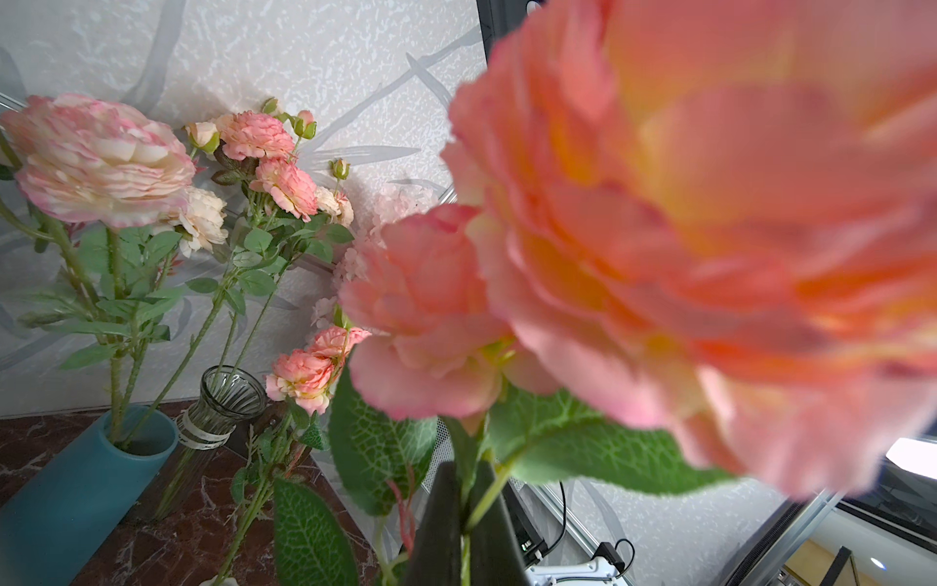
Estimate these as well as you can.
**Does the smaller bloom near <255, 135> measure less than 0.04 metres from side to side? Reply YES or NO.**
NO

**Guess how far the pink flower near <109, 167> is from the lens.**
17.0 centimetres or so.

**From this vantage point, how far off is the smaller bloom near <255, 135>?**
The camera is 38.1 centimetres from the smaller bloom near <255, 135>.

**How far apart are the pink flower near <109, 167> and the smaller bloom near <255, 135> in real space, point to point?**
My estimate is 24.5 centimetres.

